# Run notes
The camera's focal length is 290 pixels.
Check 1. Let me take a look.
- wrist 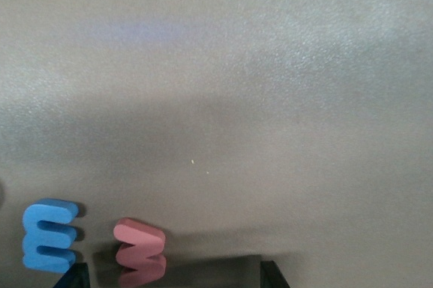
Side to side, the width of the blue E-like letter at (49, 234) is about 25 millimetres.
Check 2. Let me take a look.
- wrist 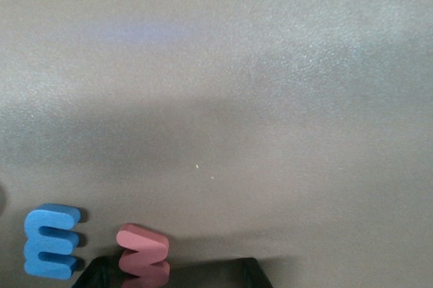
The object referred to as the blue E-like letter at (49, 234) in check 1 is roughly 38 millimetres long.
